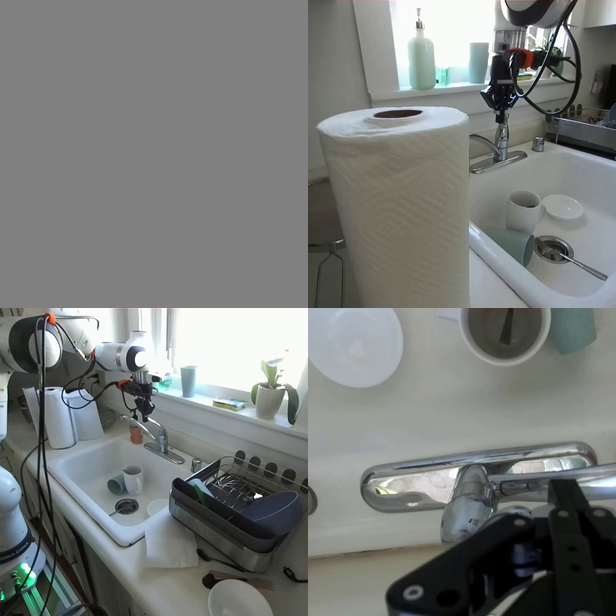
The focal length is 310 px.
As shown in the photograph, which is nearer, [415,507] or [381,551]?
[415,507]

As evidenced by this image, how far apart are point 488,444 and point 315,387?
30.0 cm

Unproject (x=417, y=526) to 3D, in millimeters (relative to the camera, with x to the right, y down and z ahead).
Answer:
(-50, 75, 372)

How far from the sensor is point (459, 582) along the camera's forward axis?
0.296 ft

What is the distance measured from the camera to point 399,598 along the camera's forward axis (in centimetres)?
8.5

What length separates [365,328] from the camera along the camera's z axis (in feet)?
1.533

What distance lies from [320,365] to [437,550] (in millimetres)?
310

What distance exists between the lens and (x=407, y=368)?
1.621 feet

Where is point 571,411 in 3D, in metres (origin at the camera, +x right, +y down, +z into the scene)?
(0.133, -0.062, 0.368)

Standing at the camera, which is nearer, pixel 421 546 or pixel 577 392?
pixel 421 546

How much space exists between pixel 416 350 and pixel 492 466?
256 mm

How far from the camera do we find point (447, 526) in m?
0.238

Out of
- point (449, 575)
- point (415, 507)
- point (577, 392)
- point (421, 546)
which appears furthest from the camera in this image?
point (577, 392)

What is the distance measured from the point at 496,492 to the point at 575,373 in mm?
278

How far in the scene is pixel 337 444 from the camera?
38.9 centimetres

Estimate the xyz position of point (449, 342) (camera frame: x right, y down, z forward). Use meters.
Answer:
(-0.018, -0.180, 0.478)

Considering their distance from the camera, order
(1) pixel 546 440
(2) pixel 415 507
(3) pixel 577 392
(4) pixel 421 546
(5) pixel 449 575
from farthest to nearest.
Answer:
(3) pixel 577 392 > (4) pixel 421 546 > (2) pixel 415 507 > (1) pixel 546 440 > (5) pixel 449 575

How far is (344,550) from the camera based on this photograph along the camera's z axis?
399 mm

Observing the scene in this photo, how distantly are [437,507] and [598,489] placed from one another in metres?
0.186

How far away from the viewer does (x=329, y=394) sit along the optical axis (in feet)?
1.635

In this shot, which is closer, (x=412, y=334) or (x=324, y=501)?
(x=324, y=501)

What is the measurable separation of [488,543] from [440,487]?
0.236 metres

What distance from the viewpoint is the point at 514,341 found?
0.447m
